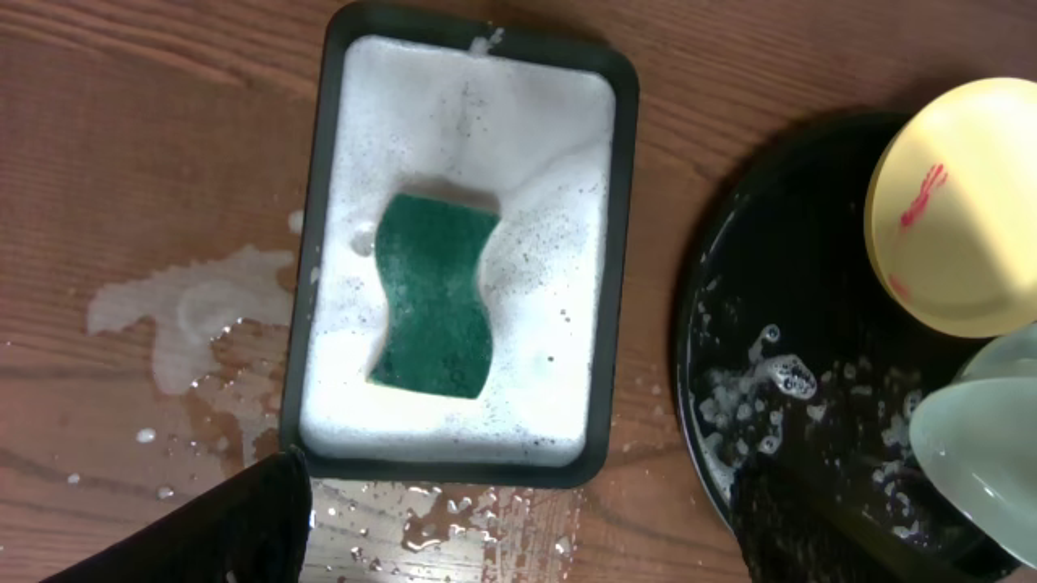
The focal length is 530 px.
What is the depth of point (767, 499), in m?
0.084
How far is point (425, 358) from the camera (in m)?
0.304
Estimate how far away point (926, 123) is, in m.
0.376
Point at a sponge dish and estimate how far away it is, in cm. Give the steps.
Location: (316, 243)
Opposite edges: (301, 234), (622, 266)
Size in pixels = sqrt((622 - 301)^2 + (266 - 234)^2) = 323 px
Actual size: about 19.7 cm
Distance = focal length * actual size / size in pixels = 530 * 19.7 / 323 = 32.3 cm
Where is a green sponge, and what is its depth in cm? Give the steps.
Location: (433, 295)
Opposite edges: (429, 393), (438, 200)
Size in pixels = sqrt((438 - 429)^2 + (393 - 200)^2) = 193 px
Actual size: about 11.2 cm
Distance = focal length * actual size / size in pixels = 530 * 11.2 / 193 = 30.8 cm
